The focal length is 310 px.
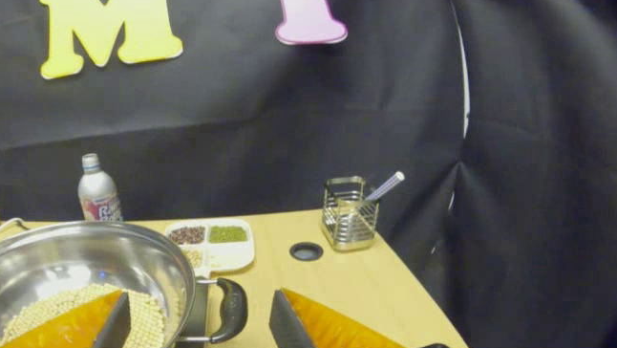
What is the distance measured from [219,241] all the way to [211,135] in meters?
0.297

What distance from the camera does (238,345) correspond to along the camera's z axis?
286mm

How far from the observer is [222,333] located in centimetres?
17.9

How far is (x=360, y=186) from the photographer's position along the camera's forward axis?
21.50 inches

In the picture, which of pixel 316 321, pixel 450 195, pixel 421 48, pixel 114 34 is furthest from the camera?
pixel 450 195

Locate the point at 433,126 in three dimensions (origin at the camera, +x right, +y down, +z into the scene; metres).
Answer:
(0.353, -0.139, 0.783)

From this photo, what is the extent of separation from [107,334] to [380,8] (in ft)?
2.775

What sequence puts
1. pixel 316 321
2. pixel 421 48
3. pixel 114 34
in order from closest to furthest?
pixel 316 321
pixel 114 34
pixel 421 48

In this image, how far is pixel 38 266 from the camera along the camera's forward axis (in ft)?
0.766

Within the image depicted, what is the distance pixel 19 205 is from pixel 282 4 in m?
0.922

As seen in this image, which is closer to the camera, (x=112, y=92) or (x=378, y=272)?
(x=378, y=272)

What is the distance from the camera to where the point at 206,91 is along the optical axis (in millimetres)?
636

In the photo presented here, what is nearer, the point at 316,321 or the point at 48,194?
the point at 316,321

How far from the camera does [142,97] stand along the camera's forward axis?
0.599 meters

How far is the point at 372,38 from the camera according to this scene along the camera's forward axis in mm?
687

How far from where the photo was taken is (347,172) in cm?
77.6

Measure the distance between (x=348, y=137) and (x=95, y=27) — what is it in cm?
68.2

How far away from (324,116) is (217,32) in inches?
12.93

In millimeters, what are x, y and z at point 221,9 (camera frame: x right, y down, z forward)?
(-163, -429, 589)

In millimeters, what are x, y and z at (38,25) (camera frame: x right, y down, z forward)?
(-597, -434, 437)

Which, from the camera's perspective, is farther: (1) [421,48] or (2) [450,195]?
(2) [450,195]

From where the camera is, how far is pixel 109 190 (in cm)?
40.2

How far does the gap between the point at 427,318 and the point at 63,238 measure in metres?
0.465
